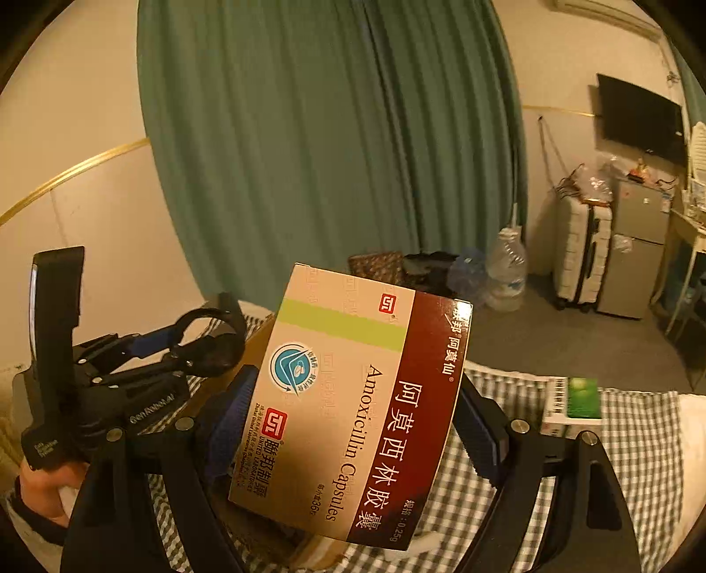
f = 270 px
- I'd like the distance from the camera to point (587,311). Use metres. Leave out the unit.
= 1.143
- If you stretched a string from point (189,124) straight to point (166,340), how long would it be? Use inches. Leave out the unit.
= 32.2
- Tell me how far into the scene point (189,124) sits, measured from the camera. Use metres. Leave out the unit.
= 0.615
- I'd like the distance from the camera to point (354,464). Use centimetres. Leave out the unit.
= 8.4
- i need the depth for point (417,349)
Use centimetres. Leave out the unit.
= 9.6
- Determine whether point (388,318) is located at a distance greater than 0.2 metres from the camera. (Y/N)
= N.
